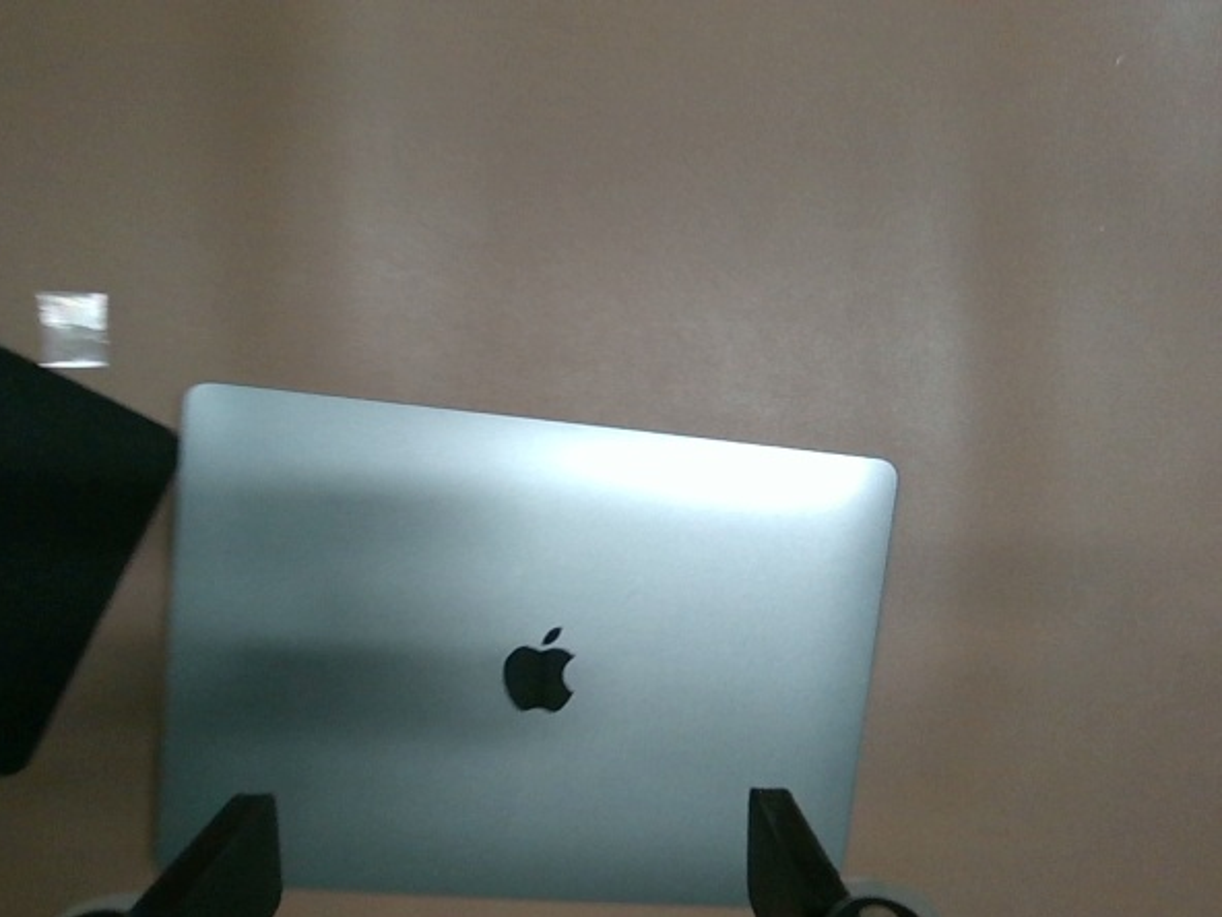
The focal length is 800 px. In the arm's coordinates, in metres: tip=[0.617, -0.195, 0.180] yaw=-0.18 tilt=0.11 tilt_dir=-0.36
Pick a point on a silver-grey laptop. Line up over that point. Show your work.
Silver-grey laptop: pixel (508, 651)
Where the gripper would land: (499, 607)
Gap right in the image ≈ 0.004 m
Gap up in the image ≈ -0.020 m
Image right, in the arm's axes = (cos(yaw), sin(yaw)) = (cos(-0.18), sin(-0.18)) = (0.984, -0.179)
Image up, in the arm's axes = (-sin(yaw), cos(yaw)) = (0.179, 0.984)
Move = gap right × image right + gap up × image up = 0.004 × (0.984, -0.179) + (-0.020) × (0.179, 0.984) = (0.000, -0.020) m
Goal = tip + move = (0.617, -0.195) + (0.000, -0.020) = (0.617, -0.215) m
Length of the move = √(0.000² + (-0.020)²) = 0.02000 m
Lined up to begin with (within 0.02 m)? 0.02000 ≥ 0.02, so no
